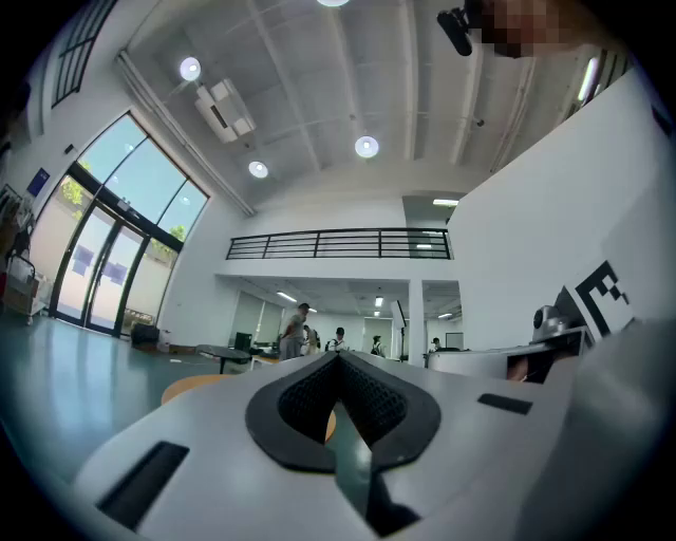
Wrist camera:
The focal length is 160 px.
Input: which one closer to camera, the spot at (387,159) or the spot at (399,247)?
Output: Closer: the spot at (399,247)
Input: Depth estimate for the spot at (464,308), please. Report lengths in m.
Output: The depth is 2.26 metres.
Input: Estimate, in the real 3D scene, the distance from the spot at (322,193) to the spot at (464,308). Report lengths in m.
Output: Estimated: 4.13 metres.
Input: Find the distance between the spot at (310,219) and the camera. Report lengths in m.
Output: The depth is 3.96 metres.
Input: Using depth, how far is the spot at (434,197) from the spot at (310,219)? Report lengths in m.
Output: Roughly 3.32 metres in a straight line.
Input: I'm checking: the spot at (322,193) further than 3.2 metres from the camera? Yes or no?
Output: Yes.
